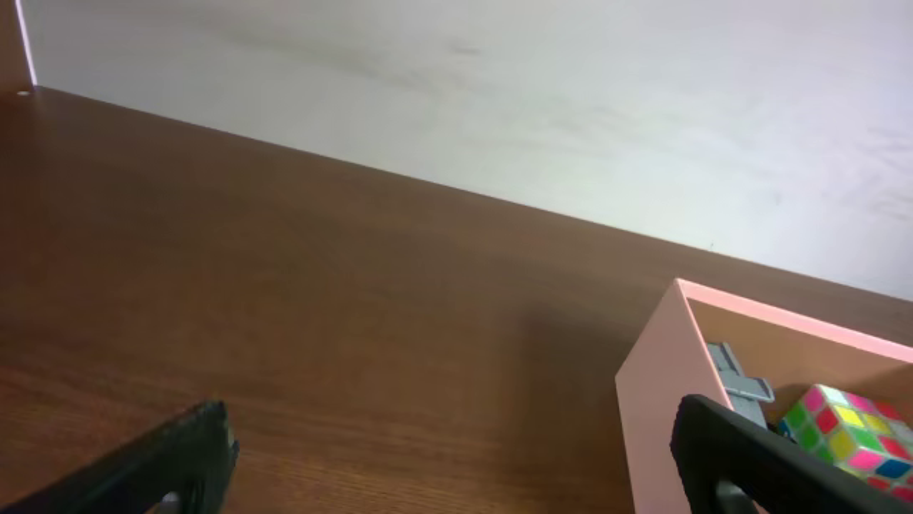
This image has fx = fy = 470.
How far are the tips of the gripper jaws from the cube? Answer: 316 mm.
